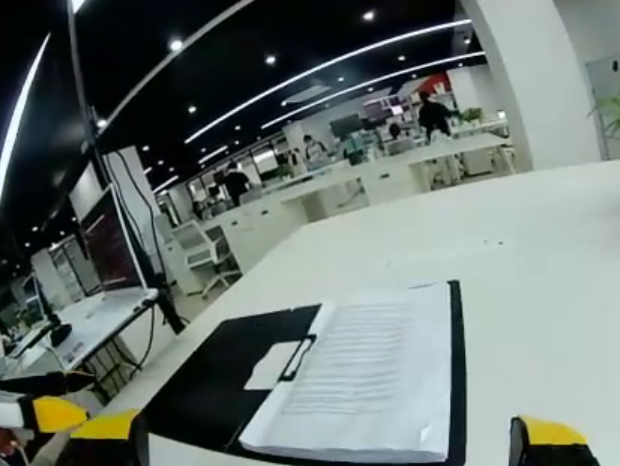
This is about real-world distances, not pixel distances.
- How far is the point at 422,235 to the point at 201,241?
- around 296 cm
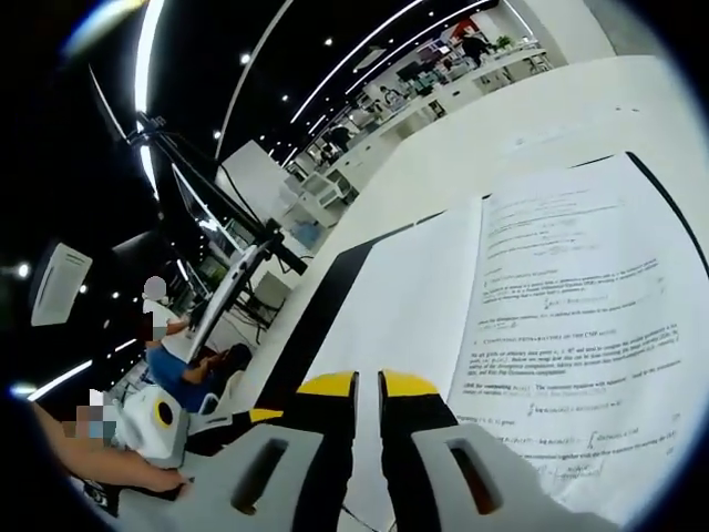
- How far is the point at 379,146 to the point at 558,234?
- around 247 cm
